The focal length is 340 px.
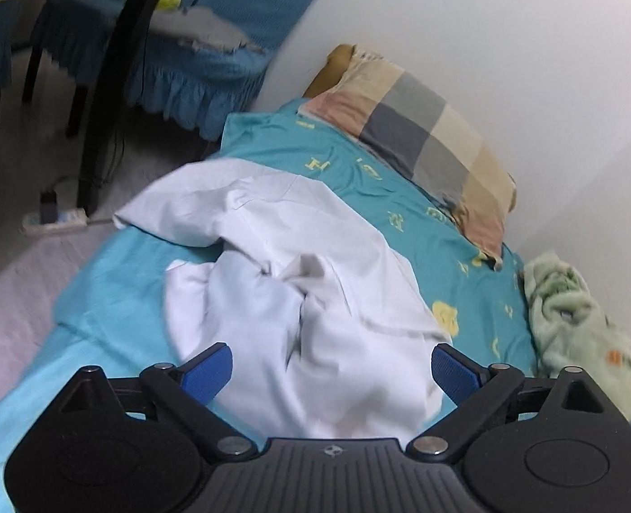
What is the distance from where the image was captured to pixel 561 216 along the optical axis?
1191 mm

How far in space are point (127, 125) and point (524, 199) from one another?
1549 mm

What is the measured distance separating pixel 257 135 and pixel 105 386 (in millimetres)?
593

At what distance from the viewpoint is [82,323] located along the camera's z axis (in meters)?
0.24

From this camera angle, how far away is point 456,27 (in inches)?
34.43

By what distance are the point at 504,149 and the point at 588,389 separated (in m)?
1.30

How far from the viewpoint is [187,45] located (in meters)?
0.66

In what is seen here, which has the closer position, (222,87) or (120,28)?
(120,28)

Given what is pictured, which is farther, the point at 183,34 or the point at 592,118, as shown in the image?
the point at 592,118

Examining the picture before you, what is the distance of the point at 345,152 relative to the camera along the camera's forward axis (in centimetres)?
74.0

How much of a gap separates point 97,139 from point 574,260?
61.50 inches

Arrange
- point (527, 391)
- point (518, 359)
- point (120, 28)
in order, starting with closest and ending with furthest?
point (527, 391) → point (120, 28) → point (518, 359)

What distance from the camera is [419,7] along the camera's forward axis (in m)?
0.86

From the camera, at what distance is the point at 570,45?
77.3 cm

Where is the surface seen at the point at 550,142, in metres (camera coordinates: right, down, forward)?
(0.912, -0.460, 1.031)

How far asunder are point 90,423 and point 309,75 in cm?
124.1

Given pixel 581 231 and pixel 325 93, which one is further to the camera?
pixel 581 231

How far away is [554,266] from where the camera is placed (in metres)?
0.84

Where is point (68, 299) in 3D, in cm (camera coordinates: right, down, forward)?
(-24.5, 3.9, 26.5)

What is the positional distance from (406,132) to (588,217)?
90.1 centimetres

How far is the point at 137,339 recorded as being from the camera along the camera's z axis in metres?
0.25

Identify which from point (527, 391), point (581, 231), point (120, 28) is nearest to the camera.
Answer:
point (527, 391)

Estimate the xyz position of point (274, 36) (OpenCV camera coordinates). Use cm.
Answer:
(-14.9, -75.8, 97.4)
